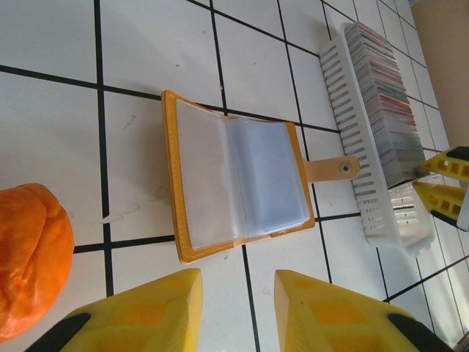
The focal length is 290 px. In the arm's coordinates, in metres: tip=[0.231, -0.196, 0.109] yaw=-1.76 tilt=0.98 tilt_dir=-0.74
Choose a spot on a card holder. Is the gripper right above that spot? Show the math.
Card holder: pixel (234, 184)
Where the gripper would land: (129, 278)
Error right in the picture ≈ 0.070 m
Error up in the picture ≈ 0.069 m
Picture right, in the arm's axes = (cos(yaw), sin(yaw)) = (cos(-1.76), sin(-1.76)) = (-0.188, -0.982)
Picture up, in the arm's axes = (-sin(yaw), cos(yaw)) = (0.982, -0.188)
Move = error right × picture right + error up × picture up = 0.070 × (-0.188, -0.982) + 0.069 × (0.982, -0.188) = (0.055, -0.082) m
Goal = tip + move = (0.231, -0.196) + (0.055, -0.082) = (0.286, -0.278) m
Length of the move = √(0.055² + (-0.082)²) = 0.099 m
Lined up (within 0.02 m)? 0.099 ≥ 0.02, so no
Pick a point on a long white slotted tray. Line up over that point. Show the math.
Long white slotted tray: pixel (352, 140)
Where the gripper would land: (129, 278)
Error right in the picture ≈ 0.229 m
Error up in the picture ≈ 0.150 m
Picture right, in the arm's axes = (cos(yaw), sin(yaw)) = (cos(-1.76), sin(-1.76)) = (-0.188, -0.982)
Picture up, in the arm's axes = (-sin(yaw), cos(yaw)) = (0.982, -0.188)
Move = error right × picture right + error up × picture up = 0.229 × (-0.188, -0.982) + 0.150 × (0.982, -0.188) = (0.104, -0.253) m
Goal = tip + move = (0.231, -0.196) + (0.104, -0.253) = (0.335, -0.449) m
Length of the move = √(0.104² + (-0.253)²) = 0.274 m
Already lined up (within 0.02 m)? 0.274 ≥ 0.02, so no
